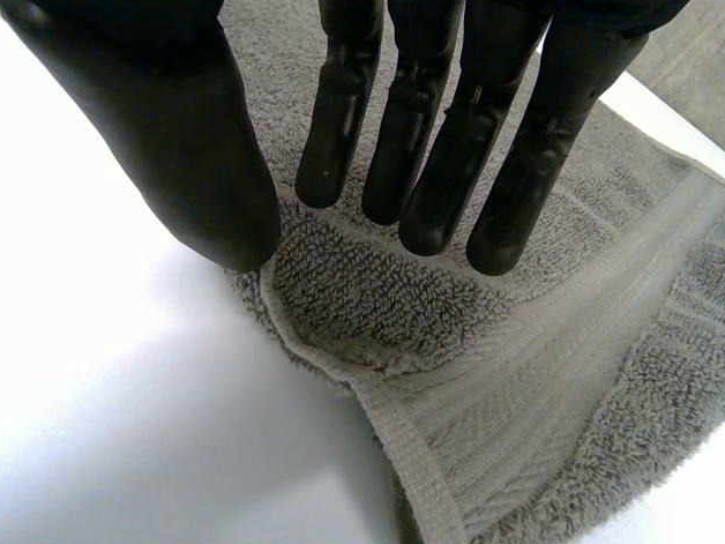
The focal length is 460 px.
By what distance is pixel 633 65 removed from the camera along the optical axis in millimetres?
594

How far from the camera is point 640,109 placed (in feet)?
1.742

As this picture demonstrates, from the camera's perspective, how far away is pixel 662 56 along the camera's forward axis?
0.570m

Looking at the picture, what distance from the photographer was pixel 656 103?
564 mm

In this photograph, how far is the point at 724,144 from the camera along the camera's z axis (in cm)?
54.0

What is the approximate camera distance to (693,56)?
0.546 meters
